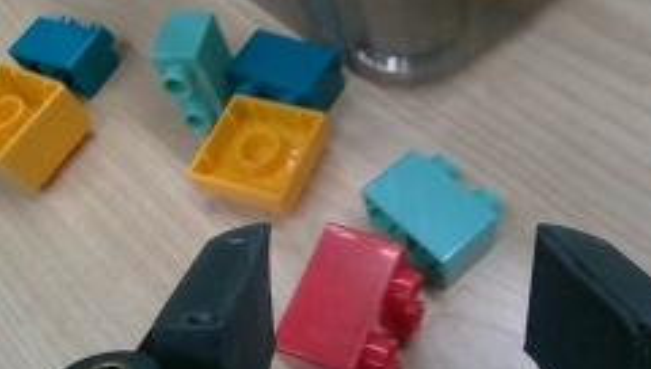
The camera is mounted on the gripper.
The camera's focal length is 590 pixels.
Query: Pick the nearer of the point at (275, 153) and the point at (587, 253).
Result: The point at (587, 253) is in front.
Query: Calculate the distance from the point at (587, 253) to the point at (383, 118).
Result: roughly 10.9cm
Query: depth of the point at (627, 248) relative to the point at (383, 250), how much more
Result: 2.0cm behind.
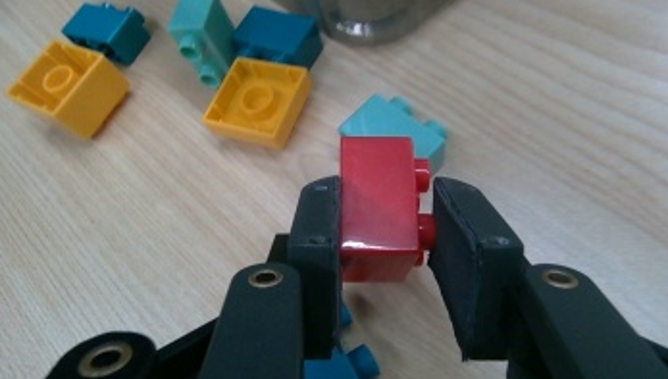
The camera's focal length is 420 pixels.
Query: Pick the nearer of the point at (330, 64) and the point at (457, 239).
Result: The point at (457, 239) is in front.
Query: Calculate the distance from the point at (335, 358) to the point at (628, 314).
Result: roughly 8.2cm
Query: depth of the point at (449, 95) relative to the point at (389, 331), how much more
Result: 3.2cm behind.
